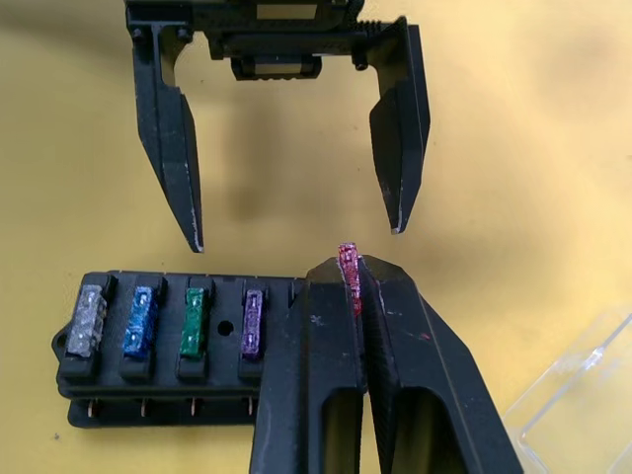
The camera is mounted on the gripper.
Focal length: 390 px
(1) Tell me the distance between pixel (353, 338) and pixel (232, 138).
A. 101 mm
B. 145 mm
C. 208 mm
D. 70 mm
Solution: B. 145 mm
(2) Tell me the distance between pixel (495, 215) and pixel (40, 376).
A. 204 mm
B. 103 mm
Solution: A. 204 mm
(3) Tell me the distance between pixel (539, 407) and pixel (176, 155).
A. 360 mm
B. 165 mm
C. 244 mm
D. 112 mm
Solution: B. 165 mm
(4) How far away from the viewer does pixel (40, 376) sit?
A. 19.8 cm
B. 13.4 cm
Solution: B. 13.4 cm
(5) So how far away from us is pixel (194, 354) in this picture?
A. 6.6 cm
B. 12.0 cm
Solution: B. 12.0 cm
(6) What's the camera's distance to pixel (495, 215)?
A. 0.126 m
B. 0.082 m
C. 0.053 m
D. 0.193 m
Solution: D. 0.193 m
